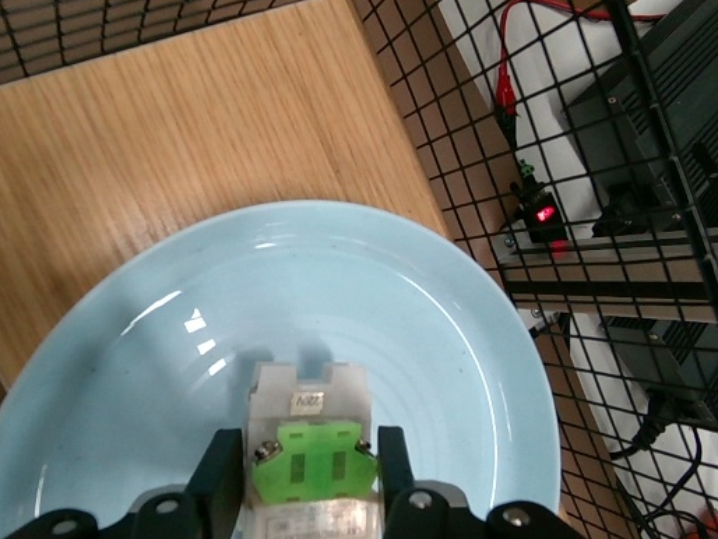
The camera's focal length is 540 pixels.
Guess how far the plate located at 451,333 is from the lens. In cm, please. Looks like 20.4 centimetres.
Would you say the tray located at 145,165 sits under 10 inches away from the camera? yes
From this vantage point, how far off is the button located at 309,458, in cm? The button located at 309,458 sits about 14.3 centimetres away.
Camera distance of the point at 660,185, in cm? I'd estimate 42.2 centimetres.
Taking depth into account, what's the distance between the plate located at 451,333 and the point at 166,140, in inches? Roughly 4.7 inches in a straight line.
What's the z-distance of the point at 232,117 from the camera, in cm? Its depth is about 17.7 centimetres.
